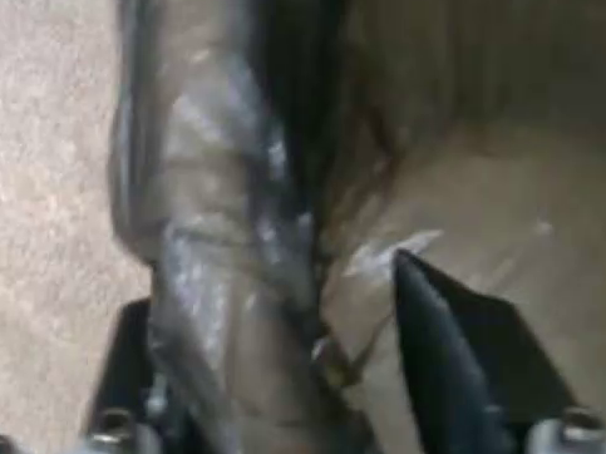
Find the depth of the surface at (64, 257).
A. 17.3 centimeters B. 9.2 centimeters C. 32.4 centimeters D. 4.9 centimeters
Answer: C
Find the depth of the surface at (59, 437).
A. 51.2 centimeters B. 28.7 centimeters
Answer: B
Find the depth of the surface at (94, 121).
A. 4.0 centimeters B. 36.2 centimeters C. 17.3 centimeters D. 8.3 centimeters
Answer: B
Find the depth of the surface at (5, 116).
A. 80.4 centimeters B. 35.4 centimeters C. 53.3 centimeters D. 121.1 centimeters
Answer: B
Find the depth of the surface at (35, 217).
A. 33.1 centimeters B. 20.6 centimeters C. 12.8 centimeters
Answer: A
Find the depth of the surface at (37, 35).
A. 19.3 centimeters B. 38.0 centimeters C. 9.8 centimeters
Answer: B
